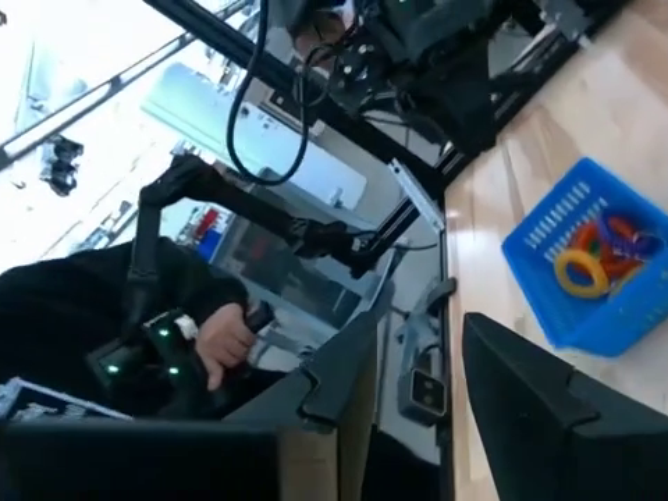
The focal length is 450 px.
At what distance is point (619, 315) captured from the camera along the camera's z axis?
0.940ft

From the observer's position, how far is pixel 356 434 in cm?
7.5

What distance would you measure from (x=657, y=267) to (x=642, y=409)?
0.265 meters

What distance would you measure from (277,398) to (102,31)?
420.5 centimetres

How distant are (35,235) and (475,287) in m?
3.927

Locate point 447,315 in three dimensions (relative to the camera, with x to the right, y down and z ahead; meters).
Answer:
(0.146, 0.083, 0.568)

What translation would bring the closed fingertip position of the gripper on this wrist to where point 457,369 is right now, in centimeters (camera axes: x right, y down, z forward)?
(11.5, 11.3, 38.3)

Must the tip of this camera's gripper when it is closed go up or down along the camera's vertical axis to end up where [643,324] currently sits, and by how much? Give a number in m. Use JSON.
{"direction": "down", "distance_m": 0.034}

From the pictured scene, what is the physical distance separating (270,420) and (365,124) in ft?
2.387

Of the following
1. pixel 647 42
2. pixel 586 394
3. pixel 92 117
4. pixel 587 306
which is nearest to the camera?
pixel 586 394

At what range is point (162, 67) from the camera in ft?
12.857

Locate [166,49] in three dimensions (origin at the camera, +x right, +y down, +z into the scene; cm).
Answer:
(-140.7, -170.5, 398.8)

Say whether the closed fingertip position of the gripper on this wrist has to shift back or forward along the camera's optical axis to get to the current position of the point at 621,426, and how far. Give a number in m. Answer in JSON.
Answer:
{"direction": "back", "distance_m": 0.055}

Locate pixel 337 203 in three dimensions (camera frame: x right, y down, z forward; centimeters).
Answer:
(2.1, -20.5, 200.8)

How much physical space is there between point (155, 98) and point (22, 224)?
53.19 inches

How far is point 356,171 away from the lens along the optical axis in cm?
341.2

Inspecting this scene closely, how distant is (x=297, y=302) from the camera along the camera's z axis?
6.062 ft

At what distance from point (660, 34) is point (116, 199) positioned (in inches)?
162.25

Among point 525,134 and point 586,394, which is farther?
point 525,134

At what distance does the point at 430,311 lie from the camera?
1.979 feet

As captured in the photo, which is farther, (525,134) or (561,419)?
(525,134)

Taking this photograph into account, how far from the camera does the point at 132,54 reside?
12.578 feet

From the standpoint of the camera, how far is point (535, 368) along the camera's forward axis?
0.071m

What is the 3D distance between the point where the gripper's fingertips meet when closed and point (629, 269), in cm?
31.5

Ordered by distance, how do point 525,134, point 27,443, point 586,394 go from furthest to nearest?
point 525,134, point 586,394, point 27,443

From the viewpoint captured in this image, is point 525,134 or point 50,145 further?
point 50,145

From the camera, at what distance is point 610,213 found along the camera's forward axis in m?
0.355
